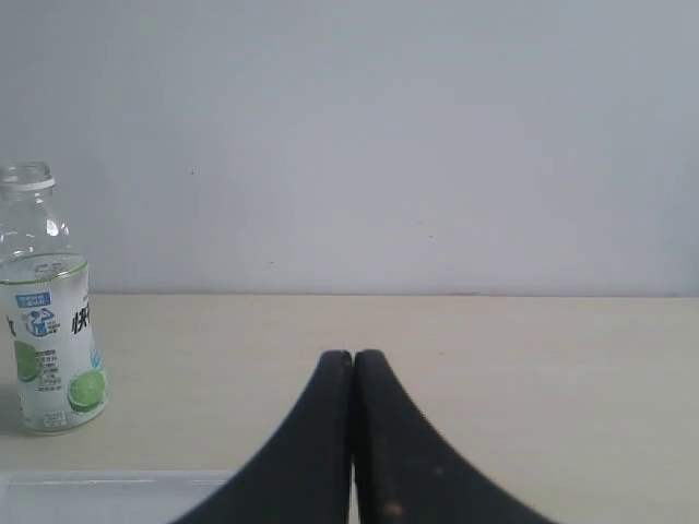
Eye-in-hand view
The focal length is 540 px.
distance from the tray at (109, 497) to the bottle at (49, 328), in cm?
Just about 13.1 cm.
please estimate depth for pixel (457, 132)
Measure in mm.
599 mm from the camera.
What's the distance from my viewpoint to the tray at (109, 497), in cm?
37.5 cm or so.
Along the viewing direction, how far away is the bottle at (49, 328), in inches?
Estimated at 16.1 in.
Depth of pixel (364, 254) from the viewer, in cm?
65.9 cm or so.
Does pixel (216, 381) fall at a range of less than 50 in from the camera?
Yes
